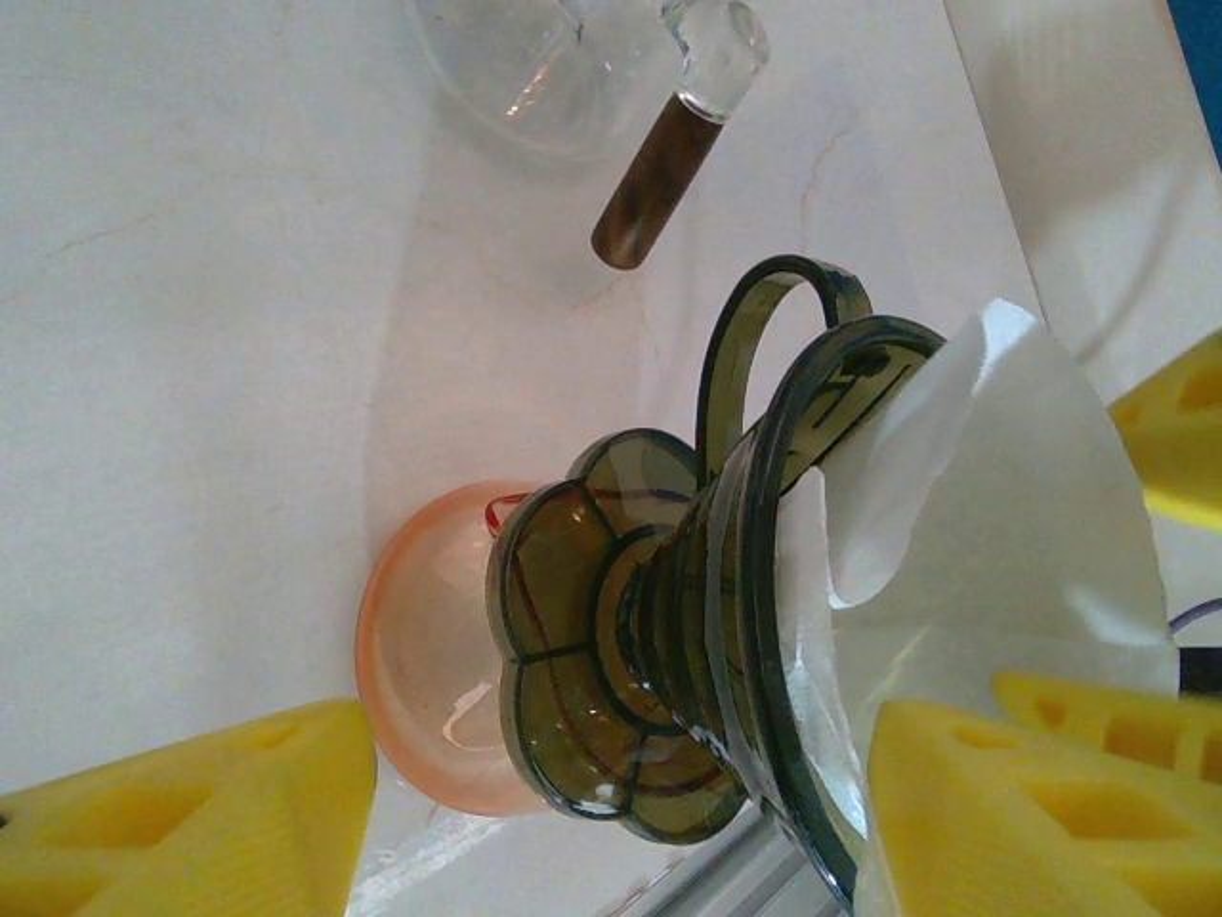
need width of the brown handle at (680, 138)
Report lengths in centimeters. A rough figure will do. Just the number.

2

